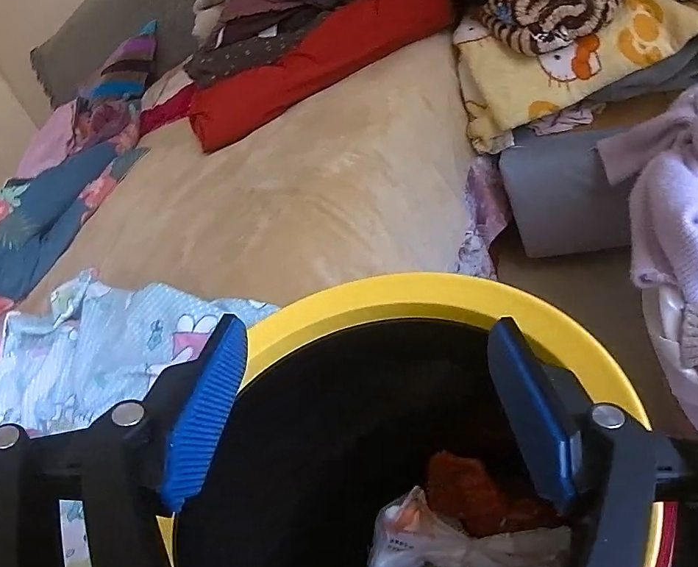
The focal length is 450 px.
Of the crumpled white plastic wrapper @ (468, 546) and the red scrap @ (475, 487), the more remote from the camera is the red scrap.
As the crow flies, the spot at (541, 230) to the crumpled white plastic wrapper @ (468, 546) is 21.8 inches.
Seen from the camera, the spot at (540, 151) lies at a depth of 24.7 inches.
Of the spot at (541, 230) and the spot at (198, 284), the shallower in depth is the spot at (198, 284).
Checking the spot at (268, 360) against the spot at (143, 226), the farther from the camera turns out to be the spot at (143, 226).
Of the spot at (228, 25) and the spot at (652, 326), the one nearer the lens is the spot at (652, 326).
Going straight from the red scrap @ (475, 487) to the spot at (228, 25) covers 32.4 inches.
